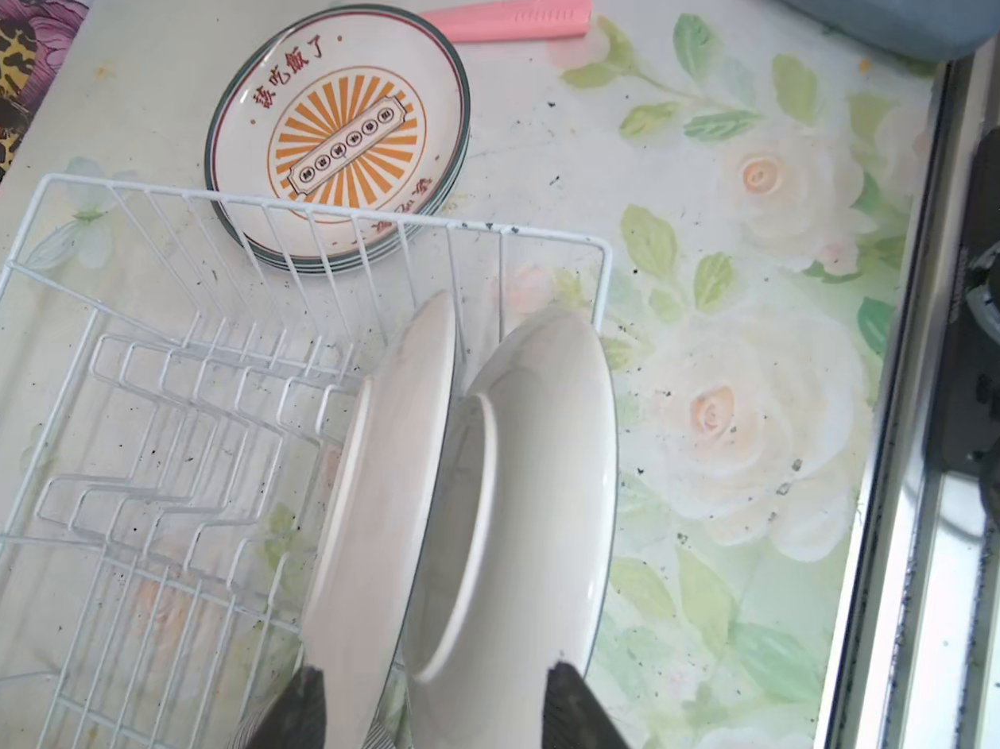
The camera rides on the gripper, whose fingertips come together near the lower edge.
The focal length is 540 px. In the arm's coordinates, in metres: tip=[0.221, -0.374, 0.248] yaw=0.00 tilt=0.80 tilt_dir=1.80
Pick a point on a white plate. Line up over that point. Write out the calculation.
White plate: pixel (505, 606)
Where the gripper would land: (485, 652)
Offset right in the image ≈ 0.007 m
Offset up in the image ≈ 0.012 m
Image right, in the arm's axes = (cos(yaw), sin(yaw)) = (cos(0.00), sin(0.00)) = (1.000, 0.000)
Image up, in the arm's axes = (-sin(yaw), cos(yaw)) = (0.000, 1.000)
Move = offset right × image right + offset up × image up = 0.007 × (1.000, 0.000) + 0.012 × (0.000, 1.000) = (0.007, 0.012) m
Target = tip + move = (0.221, -0.374) + (0.007, 0.012) = (0.228, -0.362) m
Distance to move = √(0.007² + 0.012²) = 0.014 m
Lined up already (within 0.02 m)? 0.014 < 0.02, so yes
